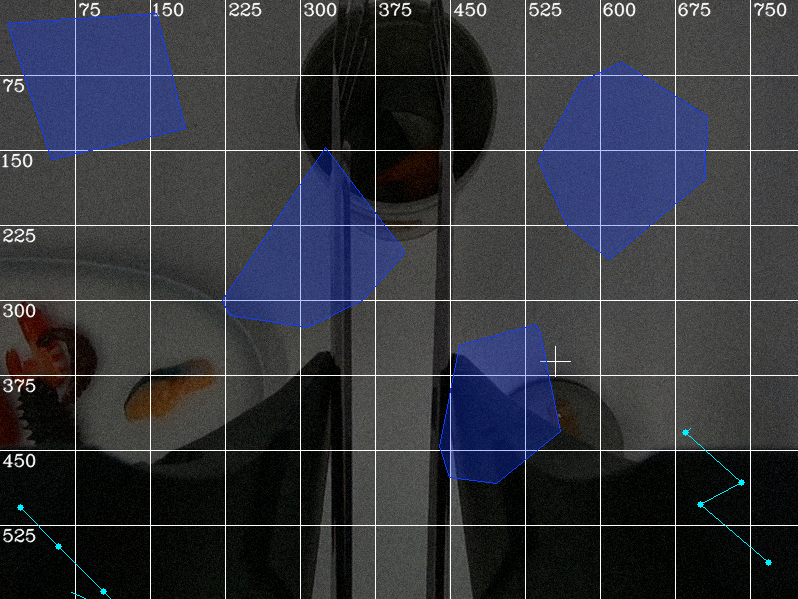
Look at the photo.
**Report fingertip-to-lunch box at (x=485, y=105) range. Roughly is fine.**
16 centimetres

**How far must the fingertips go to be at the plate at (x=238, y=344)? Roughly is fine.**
27 centimetres

